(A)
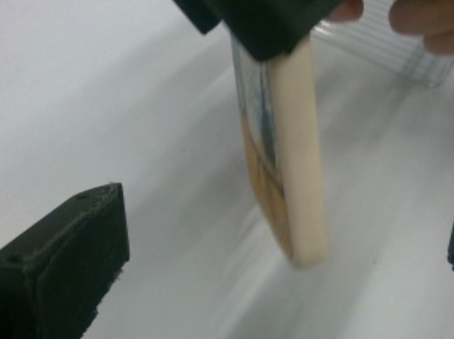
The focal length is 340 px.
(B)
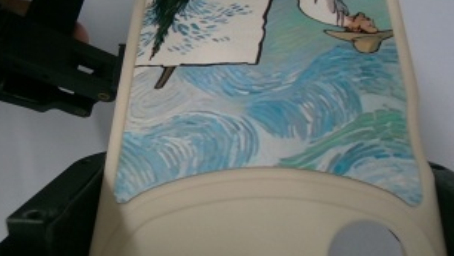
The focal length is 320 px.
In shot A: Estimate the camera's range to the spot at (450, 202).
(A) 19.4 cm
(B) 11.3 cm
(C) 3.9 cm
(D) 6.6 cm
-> A
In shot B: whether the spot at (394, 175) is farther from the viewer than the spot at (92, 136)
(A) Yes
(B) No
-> B
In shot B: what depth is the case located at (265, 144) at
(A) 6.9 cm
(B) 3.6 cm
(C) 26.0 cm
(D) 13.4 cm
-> A
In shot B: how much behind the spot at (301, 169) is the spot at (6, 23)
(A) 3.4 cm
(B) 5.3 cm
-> B
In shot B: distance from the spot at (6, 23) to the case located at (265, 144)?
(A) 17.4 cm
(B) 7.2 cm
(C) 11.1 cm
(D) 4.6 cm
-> C
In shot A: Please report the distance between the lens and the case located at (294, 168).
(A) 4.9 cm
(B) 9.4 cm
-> B
